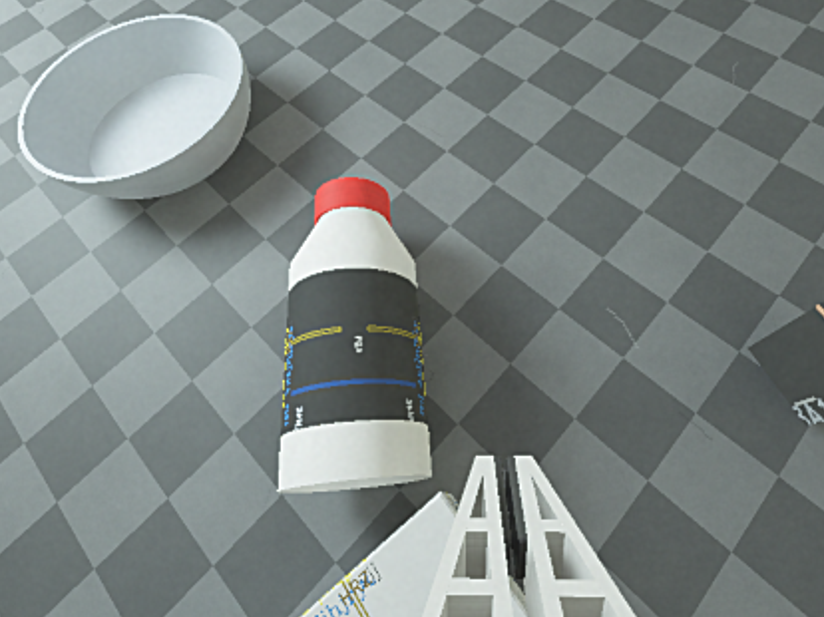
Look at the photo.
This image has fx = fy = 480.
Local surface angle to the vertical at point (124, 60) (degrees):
22
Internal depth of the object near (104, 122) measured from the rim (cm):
3
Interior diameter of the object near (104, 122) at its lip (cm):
10
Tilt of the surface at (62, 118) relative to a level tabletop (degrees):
68
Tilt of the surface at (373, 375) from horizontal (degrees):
28
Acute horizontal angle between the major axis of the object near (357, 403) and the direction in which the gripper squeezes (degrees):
84
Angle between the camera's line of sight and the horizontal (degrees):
67
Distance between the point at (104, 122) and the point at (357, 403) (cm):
23
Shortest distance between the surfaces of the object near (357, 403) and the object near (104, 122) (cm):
6
